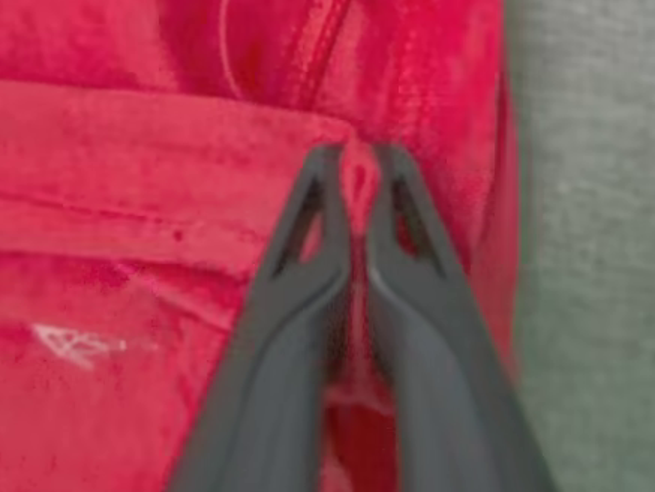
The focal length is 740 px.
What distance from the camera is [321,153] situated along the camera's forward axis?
0.097m

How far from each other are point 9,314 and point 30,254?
13 mm

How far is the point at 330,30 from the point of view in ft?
0.373

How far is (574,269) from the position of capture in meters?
0.117

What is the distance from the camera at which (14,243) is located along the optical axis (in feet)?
0.448

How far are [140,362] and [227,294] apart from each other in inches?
0.88

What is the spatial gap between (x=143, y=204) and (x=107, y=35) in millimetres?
31

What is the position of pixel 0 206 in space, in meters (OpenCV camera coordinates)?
(-0.061, -0.008, 0.138)

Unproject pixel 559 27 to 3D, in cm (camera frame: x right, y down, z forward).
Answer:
(3.8, -3.6, 11.6)

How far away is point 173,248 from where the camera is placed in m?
0.125

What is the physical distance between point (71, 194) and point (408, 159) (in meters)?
0.068

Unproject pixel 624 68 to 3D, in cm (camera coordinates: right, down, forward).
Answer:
(4.8, -2.8, 11.3)

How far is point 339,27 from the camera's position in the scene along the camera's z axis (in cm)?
11.5

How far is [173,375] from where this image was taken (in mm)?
131

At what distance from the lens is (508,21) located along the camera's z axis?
11.8 cm

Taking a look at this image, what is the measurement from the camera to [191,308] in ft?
0.419

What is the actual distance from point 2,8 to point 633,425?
131 millimetres

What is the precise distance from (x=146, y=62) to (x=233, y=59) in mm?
16
